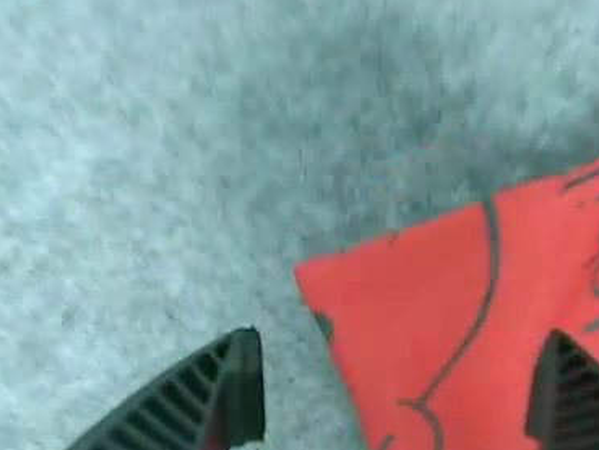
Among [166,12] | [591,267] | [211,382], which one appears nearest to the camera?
[211,382]

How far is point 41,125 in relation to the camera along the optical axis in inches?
8.43

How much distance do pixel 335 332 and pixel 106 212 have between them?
0.074 meters

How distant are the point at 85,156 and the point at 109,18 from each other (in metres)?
0.041

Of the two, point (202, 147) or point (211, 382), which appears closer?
point (211, 382)

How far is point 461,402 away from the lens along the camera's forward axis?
191 mm

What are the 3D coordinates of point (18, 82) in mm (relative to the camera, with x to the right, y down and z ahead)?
(-82, -42, 216)

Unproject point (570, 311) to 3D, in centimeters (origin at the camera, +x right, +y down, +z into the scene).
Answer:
(7.1, 2.2, 19.1)

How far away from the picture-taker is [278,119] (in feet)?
0.689

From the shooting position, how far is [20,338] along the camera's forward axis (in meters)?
0.209

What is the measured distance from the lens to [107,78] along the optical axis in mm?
214

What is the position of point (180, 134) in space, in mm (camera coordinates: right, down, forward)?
(-34, -26, 211)

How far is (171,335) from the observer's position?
0.678 feet

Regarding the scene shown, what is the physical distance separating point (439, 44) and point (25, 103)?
0.396ft

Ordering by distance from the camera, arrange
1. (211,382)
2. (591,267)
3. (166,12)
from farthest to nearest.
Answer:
(166,12) > (591,267) > (211,382)

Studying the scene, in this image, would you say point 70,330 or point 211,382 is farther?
point 70,330

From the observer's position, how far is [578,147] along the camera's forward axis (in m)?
0.204

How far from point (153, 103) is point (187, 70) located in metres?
0.014

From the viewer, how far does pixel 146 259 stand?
0.209 metres

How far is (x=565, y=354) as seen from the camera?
0.112 meters

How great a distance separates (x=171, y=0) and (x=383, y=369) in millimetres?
121

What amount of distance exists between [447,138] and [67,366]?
125mm
